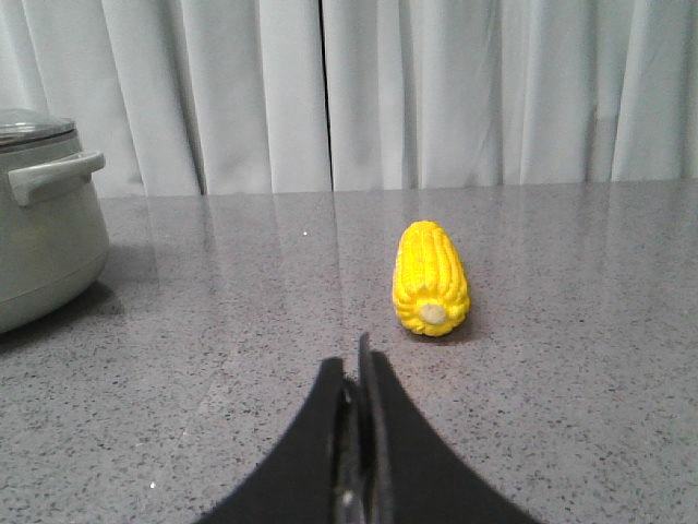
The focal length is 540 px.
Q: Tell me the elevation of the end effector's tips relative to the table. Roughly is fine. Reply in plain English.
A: I'd estimate 4 inches.
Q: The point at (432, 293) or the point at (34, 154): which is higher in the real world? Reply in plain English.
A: It's the point at (34, 154).
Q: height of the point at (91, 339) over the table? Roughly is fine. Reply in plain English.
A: It's 0 inches up.
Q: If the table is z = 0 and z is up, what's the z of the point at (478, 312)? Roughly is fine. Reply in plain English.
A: It's 0 inches up.
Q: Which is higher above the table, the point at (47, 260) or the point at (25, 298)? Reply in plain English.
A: The point at (47, 260) is higher.
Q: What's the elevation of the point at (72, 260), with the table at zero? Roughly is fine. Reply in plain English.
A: It's 2 inches up.
